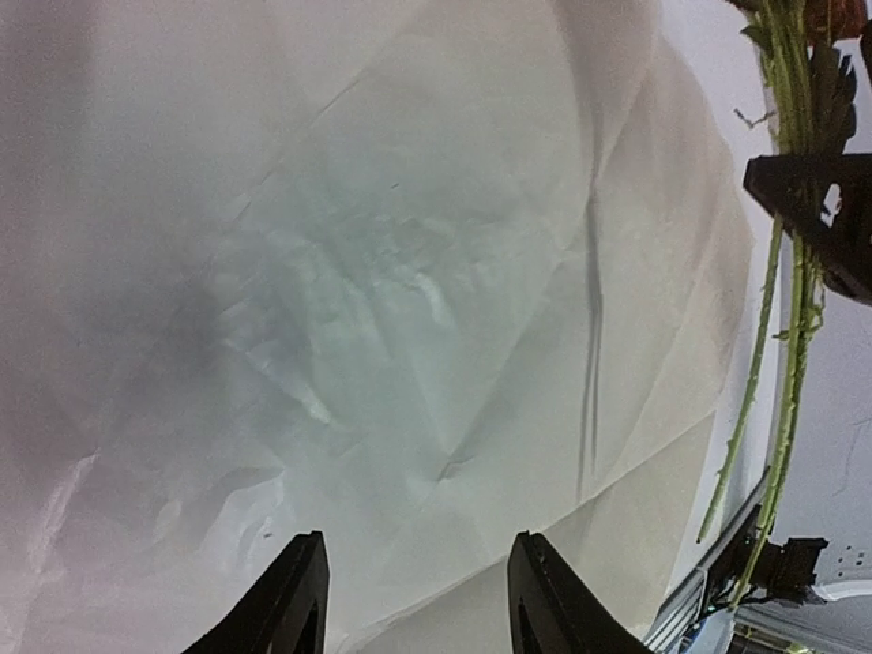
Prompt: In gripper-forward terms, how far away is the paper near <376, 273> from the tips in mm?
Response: Around 98 mm

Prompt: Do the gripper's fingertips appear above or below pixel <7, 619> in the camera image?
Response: Above

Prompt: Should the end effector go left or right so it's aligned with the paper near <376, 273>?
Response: Left

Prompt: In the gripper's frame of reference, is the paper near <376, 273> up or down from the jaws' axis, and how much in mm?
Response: Up 29 mm

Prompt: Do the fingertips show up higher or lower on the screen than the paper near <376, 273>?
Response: Lower

